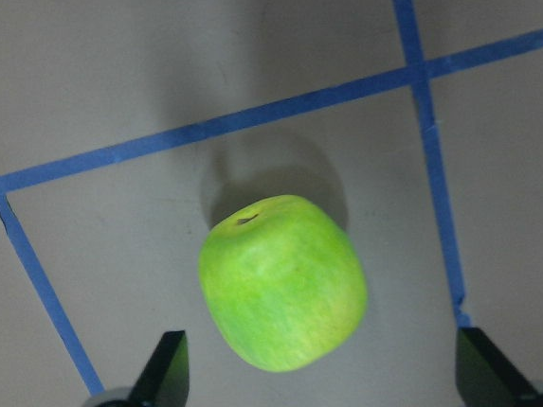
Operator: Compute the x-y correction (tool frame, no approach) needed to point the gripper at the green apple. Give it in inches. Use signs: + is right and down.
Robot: -0.5, -0.3
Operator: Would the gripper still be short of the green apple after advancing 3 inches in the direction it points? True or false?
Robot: False.
